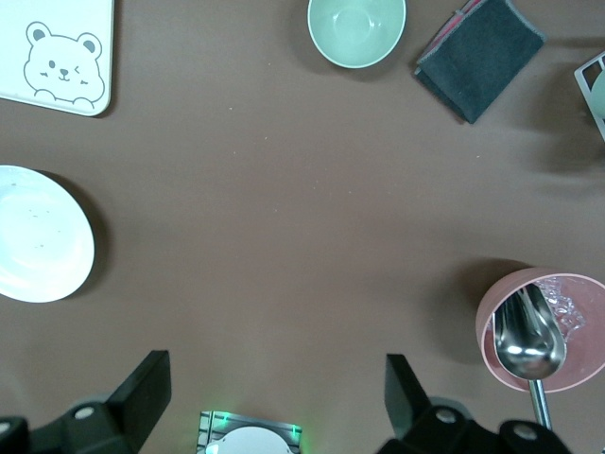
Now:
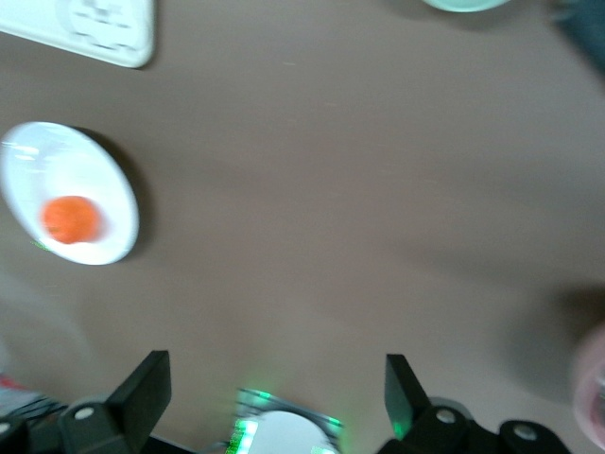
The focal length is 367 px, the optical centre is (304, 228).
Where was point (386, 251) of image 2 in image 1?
[322, 254]
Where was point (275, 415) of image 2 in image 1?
[239, 433]
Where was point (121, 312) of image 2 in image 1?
[73, 353]
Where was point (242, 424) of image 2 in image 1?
[208, 450]
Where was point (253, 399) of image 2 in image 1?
[214, 423]
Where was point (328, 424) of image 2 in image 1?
[289, 432]
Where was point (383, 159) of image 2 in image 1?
[311, 178]
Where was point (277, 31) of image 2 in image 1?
[219, 84]
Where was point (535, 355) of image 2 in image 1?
[449, 327]
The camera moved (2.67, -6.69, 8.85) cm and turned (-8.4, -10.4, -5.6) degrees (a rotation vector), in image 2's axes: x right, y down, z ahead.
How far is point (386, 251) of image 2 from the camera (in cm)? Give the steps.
Match in image 1: (322, 254)
Lens distortion: small
With the camera's turn undone = (322, 254) rotated by (8.4, 10.4, 5.6) degrees = (390, 205)
Parallax in y = 205 − 251 = -46 px
Pixels from centre = 205 − 228 = -23 px
Depth = (focal length × move down − pixels from centre × move ahead) ÷ parallax = (367 × (-6.69) − (-23) × 8.85) ÷ (-46) = (-2455.23 − (-203.55)) ÷ (-46) = -2251.68 ÷ (-46) = 48.9 cm
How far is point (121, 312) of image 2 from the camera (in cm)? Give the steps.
Match in image 1: (73, 353)
Lens distortion: small
With the camera's turn undone = (73, 353) rotated by (8.4, 10.4, 5.6) degrees = (156, 270)
Parallax in y = 270 − 312 = -42 px
Pixels from centre = 270 − 228 = 42 px
Depth = (focal length × move down − pixels from centre × move ahead) ÷ parallax = (367 × (-6.69) − 42 × 8.85) ÷ (-42) = (-2455.23 − 371.7) ÷ (-42) = -2826.93 ÷ (-42) = 67.3 cm
